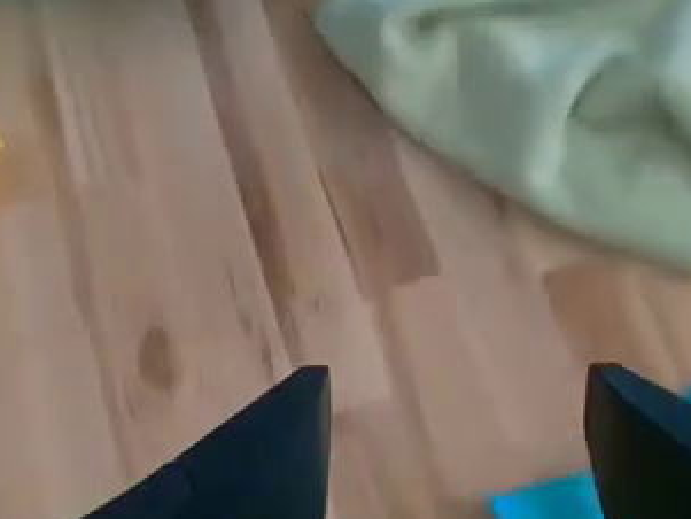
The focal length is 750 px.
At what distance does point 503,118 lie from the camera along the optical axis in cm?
37.7

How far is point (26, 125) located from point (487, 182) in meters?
0.268

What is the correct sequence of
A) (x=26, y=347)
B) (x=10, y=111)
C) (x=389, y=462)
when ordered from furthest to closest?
(x=10, y=111)
(x=26, y=347)
(x=389, y=462)

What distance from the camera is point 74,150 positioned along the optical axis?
43.4 cm

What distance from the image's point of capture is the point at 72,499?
1.210ft

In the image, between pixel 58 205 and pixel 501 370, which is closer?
pixel 501 370

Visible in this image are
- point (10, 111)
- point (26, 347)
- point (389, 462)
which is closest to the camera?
point (389, 462)

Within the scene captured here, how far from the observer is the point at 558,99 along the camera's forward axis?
0.367m

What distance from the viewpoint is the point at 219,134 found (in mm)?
423

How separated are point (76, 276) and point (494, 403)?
229 mm

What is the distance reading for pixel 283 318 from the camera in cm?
38.2

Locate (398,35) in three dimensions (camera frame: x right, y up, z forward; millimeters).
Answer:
(29, 119, 396)

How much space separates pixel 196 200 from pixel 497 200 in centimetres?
16.2

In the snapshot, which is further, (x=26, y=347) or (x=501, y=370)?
(x=26, y=347)

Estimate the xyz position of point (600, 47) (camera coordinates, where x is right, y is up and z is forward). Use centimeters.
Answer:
(13.0, 10.8, 37.1)

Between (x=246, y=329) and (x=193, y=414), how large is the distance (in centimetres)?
4.9

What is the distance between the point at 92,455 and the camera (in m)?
0.374

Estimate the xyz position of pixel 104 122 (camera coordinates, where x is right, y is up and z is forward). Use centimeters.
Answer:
(-13.7, 7.8, 43.7)

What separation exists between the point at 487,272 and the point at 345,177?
92 millimetres

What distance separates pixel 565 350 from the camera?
1.161 feet

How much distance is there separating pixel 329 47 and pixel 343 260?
0.412 feet

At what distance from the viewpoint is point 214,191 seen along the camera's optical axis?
0.412 metres
